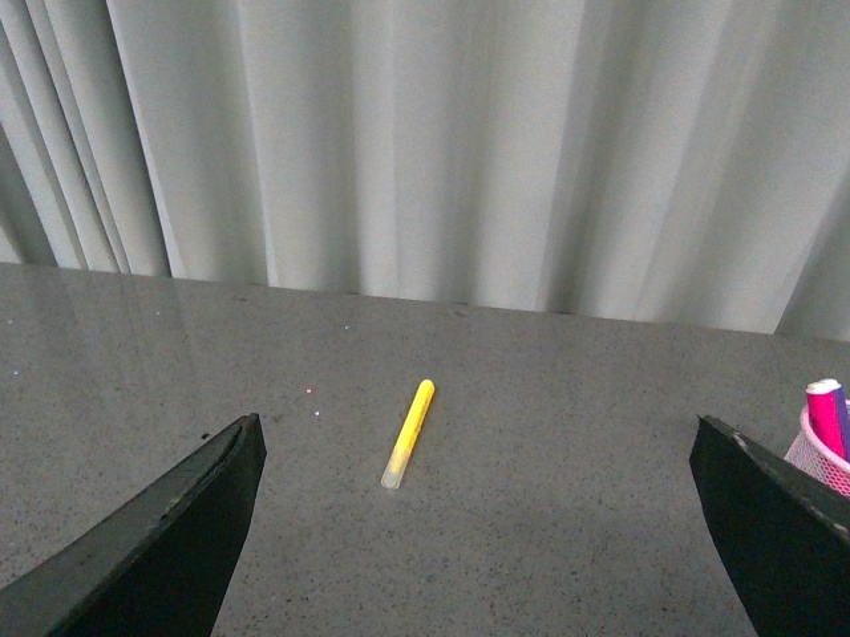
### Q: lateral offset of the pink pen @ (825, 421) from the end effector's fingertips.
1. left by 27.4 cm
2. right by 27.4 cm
2. right by 27.4 cm

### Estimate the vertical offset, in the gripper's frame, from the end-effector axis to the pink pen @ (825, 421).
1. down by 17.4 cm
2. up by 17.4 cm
1. down by 17.4 cm

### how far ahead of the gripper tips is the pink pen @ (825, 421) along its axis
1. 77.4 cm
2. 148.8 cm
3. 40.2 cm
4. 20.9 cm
4. 20.9 cm

